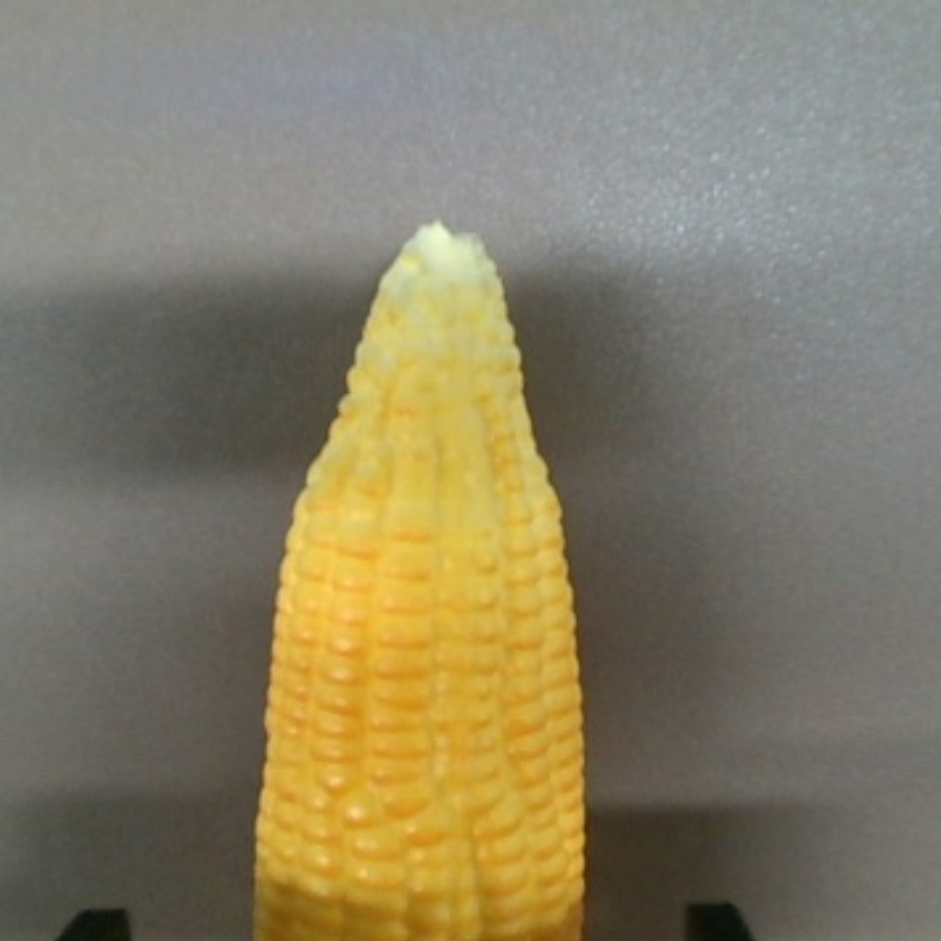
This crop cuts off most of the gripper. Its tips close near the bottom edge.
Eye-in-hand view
Prompt: lateral delta fingertips to the corn
Give it in millimetres.
Response: Right by 4 millimeters

